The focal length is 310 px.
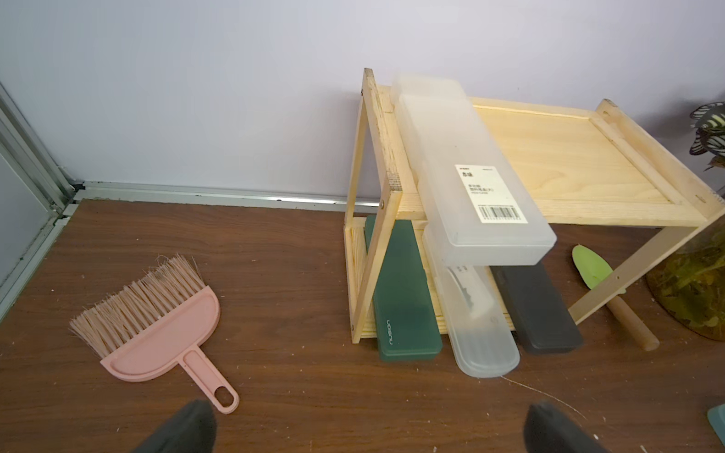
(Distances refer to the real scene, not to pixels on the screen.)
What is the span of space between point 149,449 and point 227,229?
427mm

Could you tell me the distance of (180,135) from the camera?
1.522 feet

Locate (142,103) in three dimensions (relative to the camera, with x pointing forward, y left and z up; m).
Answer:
(0.427, 0.297, 0.156)

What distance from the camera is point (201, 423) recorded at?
0.285 ft

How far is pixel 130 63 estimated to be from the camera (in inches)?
15.46

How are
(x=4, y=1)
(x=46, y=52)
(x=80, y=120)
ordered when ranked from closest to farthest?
(x=4, y=1) < (x=46, y=52) < (x=80, y=120)

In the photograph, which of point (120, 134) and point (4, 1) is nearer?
point (4, 1)

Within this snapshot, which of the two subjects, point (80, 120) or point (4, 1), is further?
point (80, 120)

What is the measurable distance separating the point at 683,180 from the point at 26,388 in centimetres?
67.0

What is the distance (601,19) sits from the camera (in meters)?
0.380

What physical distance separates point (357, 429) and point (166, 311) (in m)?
0.255

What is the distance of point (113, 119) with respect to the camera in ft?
1.444

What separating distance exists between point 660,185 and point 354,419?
0.380 metres

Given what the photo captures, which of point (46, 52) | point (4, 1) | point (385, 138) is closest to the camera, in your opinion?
point (385, 138)

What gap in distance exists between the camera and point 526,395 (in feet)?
1.201

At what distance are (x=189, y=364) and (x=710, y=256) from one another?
0.730 m

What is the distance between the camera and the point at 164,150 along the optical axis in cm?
47.8

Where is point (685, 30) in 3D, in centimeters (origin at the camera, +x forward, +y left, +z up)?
(39.5, -42.5, 24.2)

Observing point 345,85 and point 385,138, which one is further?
point 345,85

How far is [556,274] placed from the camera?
49.1 cm

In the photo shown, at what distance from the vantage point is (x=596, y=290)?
1.256ft

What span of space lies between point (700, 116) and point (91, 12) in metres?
0.806

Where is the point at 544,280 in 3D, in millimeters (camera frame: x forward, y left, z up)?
(419, -252, -70)
